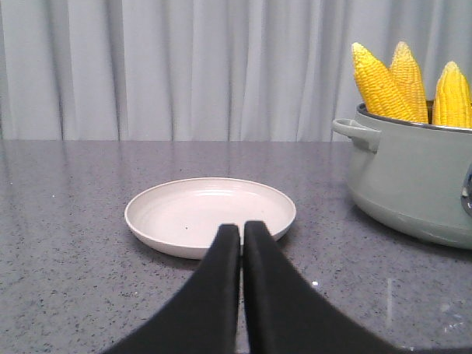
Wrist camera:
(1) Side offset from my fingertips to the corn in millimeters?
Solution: right: 186 mm
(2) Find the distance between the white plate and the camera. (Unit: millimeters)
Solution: 472 mm
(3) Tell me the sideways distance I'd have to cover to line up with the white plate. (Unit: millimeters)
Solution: left: 32 mm
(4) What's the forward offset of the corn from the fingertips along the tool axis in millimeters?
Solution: 365 mm
